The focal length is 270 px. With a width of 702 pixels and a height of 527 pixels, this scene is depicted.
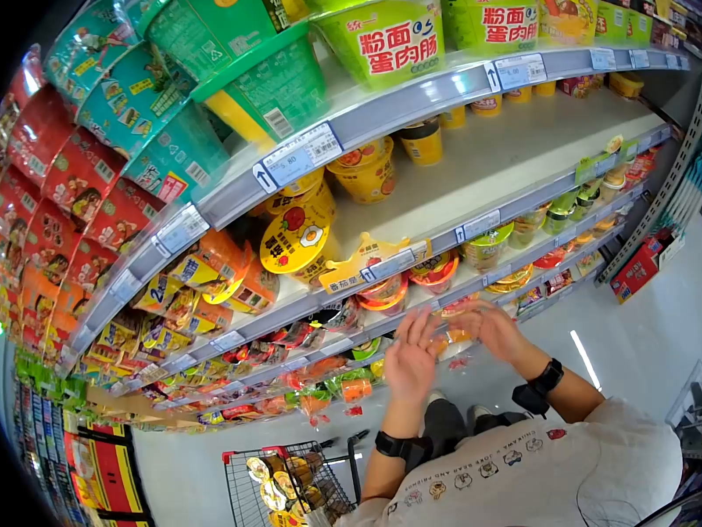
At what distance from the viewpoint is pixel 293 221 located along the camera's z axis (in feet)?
1.512

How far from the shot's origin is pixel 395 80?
0.230 metres

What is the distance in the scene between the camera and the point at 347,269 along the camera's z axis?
17.90 inches

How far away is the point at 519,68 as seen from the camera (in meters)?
0.204

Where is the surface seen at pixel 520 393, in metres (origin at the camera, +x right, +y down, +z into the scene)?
(0.253, 0.202, 0.318)

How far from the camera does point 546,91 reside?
506 mm

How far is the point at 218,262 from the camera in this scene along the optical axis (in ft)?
1.319

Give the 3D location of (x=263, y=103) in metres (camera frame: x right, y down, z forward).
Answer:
(-0.089, -0.152, 0.218)

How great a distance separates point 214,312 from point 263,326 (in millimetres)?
113

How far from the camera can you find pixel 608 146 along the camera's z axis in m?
0.332

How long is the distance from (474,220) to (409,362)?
26.4cm

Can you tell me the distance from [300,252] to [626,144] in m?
0.771

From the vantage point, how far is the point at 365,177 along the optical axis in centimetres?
47.9

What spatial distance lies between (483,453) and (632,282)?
4.796 feet

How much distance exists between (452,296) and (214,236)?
57.8 cm

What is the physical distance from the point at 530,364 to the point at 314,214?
17.15 inches

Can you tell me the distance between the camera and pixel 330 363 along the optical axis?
0.891 m

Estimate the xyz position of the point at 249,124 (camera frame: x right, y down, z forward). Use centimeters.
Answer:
(-10.8, -14.1, 23.9)
